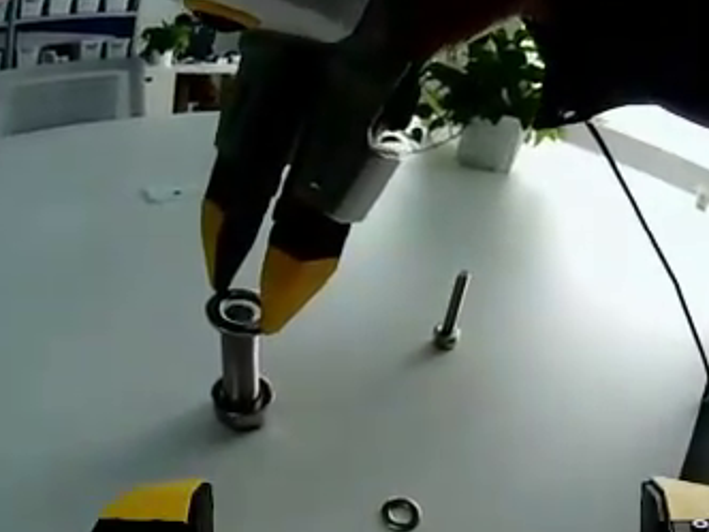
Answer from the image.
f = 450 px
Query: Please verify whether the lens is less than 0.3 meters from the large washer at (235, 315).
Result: Yep.
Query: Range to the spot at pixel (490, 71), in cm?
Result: The depth is 82.4 centimeters.
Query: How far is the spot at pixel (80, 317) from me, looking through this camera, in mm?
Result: That's 291 millimeters.
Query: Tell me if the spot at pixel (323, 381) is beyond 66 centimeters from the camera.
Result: Nope.
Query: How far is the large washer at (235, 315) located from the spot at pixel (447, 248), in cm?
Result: About 33.6 centimeters.
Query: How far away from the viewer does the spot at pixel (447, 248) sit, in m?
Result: It's 0.503 meters away.
